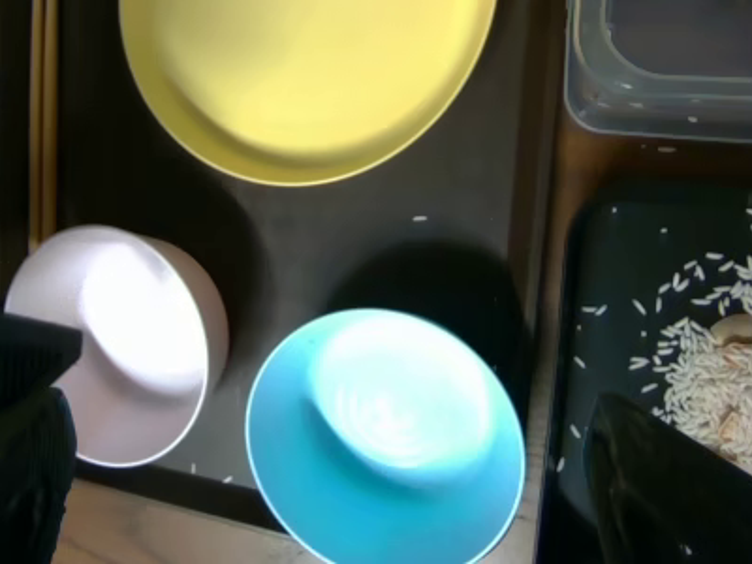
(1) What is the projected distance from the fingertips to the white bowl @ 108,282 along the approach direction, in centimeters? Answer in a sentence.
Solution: Looking down the gripper's axis, the fingertips are behind the white bowl @ 108,282 by 21.9 centimeters.
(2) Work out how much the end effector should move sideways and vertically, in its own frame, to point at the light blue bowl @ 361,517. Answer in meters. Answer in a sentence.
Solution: In the gripper frame, pointing the fingers straight at the light blue bowl @ 361,517 calls for a shift of 0.018 meters right and 0.175 meters down.
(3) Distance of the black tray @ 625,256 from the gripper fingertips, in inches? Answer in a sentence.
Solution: The black tray @ 625,256 lies roughly 8.5 inches from the fingertips.
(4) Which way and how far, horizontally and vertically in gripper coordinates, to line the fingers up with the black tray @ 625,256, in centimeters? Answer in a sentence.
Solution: To line the gripper up with the black tray @ 625,256 in its own frame, it should move 13.1 centimeters right and 5.2 centimeters down.
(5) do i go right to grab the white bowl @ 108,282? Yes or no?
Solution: No.
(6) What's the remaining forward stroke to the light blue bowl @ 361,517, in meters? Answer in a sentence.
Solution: The forward distance from the fingertips along the tool axis to the light blue bowl @ 361,517 is 0.132 meters.
